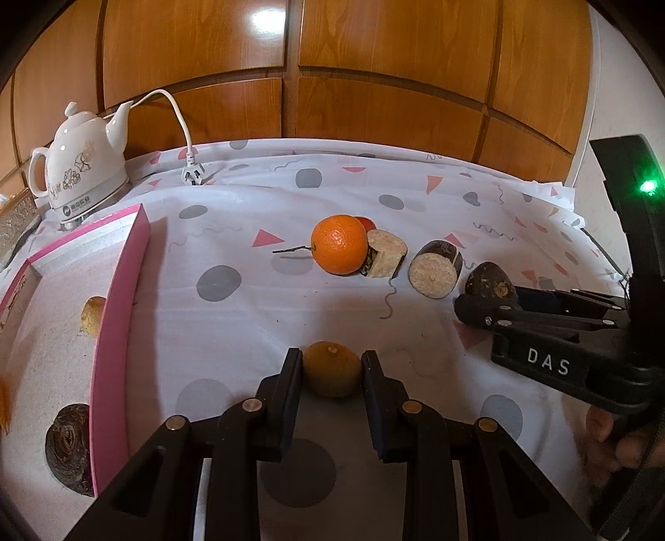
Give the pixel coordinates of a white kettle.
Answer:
[81, 166]

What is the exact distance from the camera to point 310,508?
0.072m

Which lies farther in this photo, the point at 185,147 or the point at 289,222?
the point at 185,147

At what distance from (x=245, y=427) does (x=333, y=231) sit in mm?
124

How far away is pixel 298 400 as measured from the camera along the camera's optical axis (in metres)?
0.099

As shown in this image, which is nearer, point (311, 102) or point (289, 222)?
point (289, 222)

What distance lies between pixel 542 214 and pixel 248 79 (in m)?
0.567

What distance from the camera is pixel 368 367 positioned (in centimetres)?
10.5

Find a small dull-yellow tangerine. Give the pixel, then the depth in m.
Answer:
(332,374), 0.105 m

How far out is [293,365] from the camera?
0.105 metres

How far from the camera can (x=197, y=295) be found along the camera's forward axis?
0.147 metres

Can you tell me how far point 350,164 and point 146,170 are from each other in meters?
0.355

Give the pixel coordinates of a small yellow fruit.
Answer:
[92,313]

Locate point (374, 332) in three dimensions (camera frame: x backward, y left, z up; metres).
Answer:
(-0.143, -0.025, -0.024)

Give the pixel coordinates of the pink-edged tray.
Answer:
(121, 300)

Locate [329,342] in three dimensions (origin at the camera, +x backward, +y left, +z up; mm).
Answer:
(-116, 0, -24)

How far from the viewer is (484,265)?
15.9 cm

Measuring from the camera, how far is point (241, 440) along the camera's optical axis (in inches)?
2.38

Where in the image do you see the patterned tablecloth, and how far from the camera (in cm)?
(233, 333), 13.1 cm

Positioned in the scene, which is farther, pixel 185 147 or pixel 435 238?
pixel 185 147

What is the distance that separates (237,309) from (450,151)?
0.497 meters

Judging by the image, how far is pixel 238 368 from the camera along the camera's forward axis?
116mm
